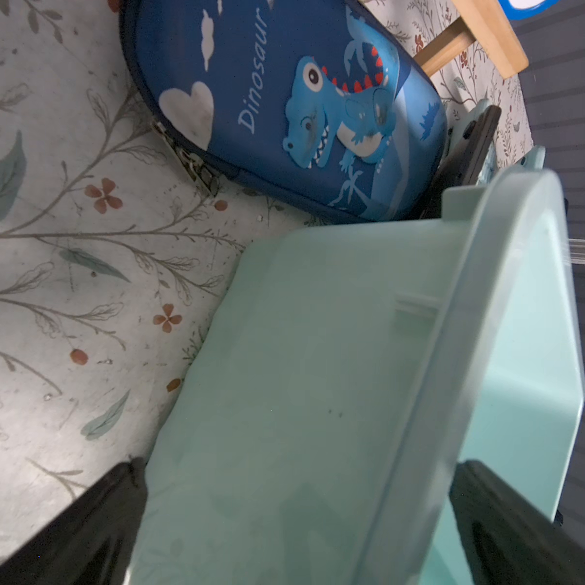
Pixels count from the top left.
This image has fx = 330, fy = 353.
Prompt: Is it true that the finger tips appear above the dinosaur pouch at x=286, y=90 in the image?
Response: No.

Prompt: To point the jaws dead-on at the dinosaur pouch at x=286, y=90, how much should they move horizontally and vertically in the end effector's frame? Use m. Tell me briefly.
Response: Move 0.003 meters left and 0.098 meters up.

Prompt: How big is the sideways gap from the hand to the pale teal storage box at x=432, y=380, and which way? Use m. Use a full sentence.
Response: The lateral shift required before the jaws line up with the pale teal storage box at x=432, y=380 is 0.031 meters right.

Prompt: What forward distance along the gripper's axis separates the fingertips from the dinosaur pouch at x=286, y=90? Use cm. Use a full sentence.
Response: Along where the gripper points, the separation between its tips and the dinosaur pouch at x=286, y=90 is 11.9 centimeters.

